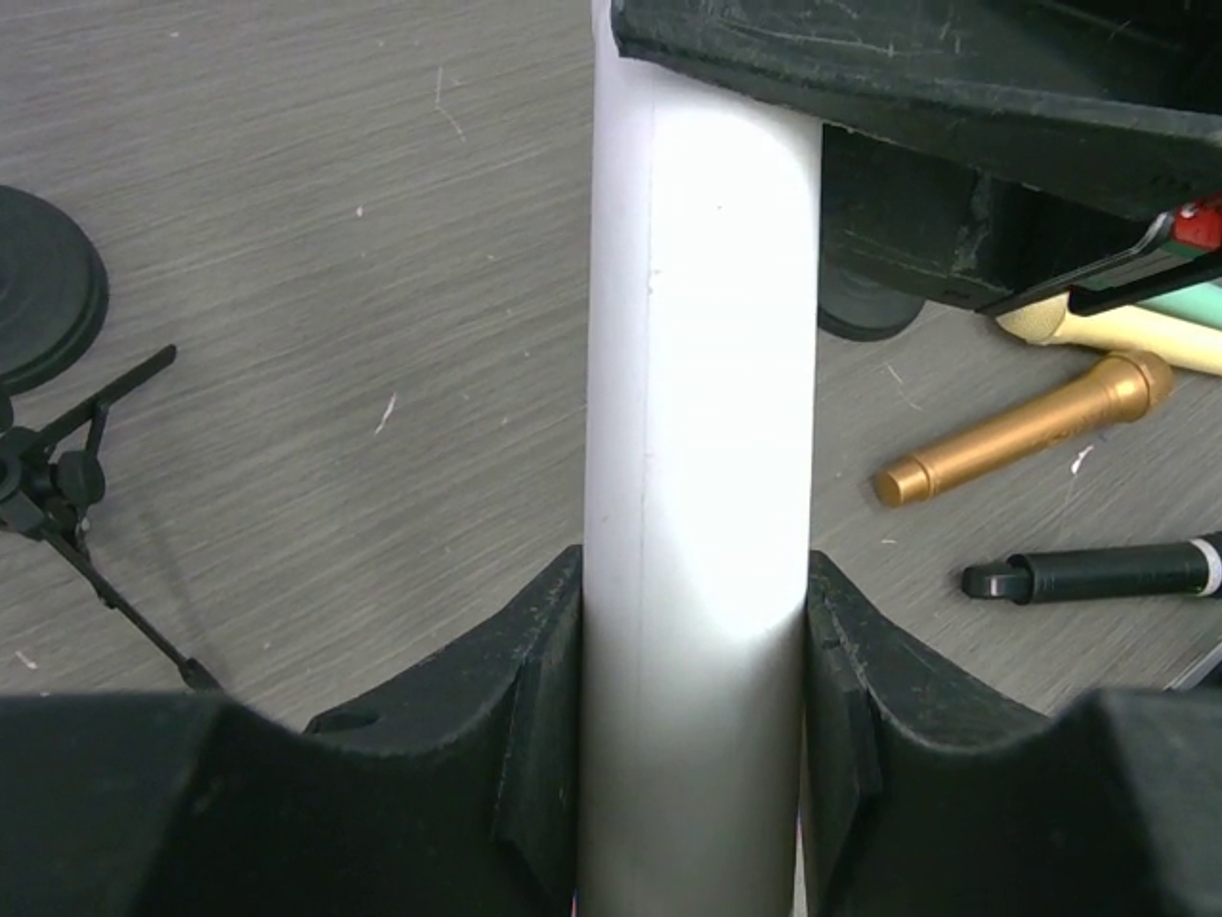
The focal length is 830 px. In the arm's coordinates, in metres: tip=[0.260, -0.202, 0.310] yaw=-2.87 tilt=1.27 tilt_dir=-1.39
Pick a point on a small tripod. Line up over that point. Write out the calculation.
Small tripod: at (25, 488)
Where the gripper would land: (688, 562)
Error right in the picture ≈ -0.195 m
Error up in the picture ≈ 0.064 m
Picture right, in the arm's axes = (cos(yaw), sin(yaw)) = (cos(-2.87), sin(-2.87)) = (-0.963, -0.268)
Picture up, in the arm's axes = (-sin(yaw), cos(yaw)) = (0.268, -0.963)
Move = error right × picture right + error up × picture up = -0.195 × (-0.963, -0.268) + 0.064 × (0.268, -0.963) = (0.205, -0.009) m
New position = tip + move = (0.260, -0.202) + (0.205, -0.009) = (0.465, -0.211) m
Distance to move = √(0.205² + (-0.009)²) = 0.205 m
Lined up before the move (within 0.02 m)? 0.205 ≥ 0.02, so no
